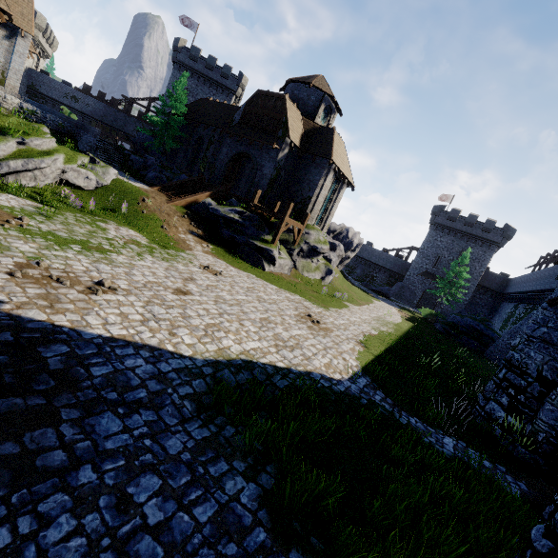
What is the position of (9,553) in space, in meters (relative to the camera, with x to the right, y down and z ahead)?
(-2.39, 2.44, 2.69)

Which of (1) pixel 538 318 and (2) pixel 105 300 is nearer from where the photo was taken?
(2) pixel 105 300

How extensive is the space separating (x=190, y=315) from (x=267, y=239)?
13875 millimetres

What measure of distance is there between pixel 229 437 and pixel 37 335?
3.70 metres

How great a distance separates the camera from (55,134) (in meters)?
27.1

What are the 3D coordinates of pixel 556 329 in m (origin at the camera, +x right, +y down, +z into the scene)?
(9.23, 1.69, 10.25)

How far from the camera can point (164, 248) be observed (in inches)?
589

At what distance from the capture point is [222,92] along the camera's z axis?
160 feet

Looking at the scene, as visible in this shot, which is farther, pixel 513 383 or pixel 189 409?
pixel 513 383

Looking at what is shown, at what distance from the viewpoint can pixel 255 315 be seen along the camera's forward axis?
1096cm

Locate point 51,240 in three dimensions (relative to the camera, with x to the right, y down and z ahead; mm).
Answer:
(-7176, -1224, 9543)

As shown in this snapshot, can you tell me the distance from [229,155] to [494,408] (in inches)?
1014

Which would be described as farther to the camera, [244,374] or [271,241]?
[271,241]

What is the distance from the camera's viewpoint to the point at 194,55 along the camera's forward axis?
4597 cm

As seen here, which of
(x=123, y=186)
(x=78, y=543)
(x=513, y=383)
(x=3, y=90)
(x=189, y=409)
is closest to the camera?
(x=78, y=543)

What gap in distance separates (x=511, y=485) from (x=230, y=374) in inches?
298

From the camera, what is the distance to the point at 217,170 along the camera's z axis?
91.1 ft

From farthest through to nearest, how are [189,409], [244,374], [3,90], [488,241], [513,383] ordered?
[488,241], [3,90], [513,383], [244,374], [189,409]

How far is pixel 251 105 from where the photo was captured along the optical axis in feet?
86.8

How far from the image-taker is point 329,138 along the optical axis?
87.9 ft

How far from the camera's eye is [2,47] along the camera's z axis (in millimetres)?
26517

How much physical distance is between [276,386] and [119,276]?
18.6ft

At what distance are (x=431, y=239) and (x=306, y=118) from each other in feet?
110
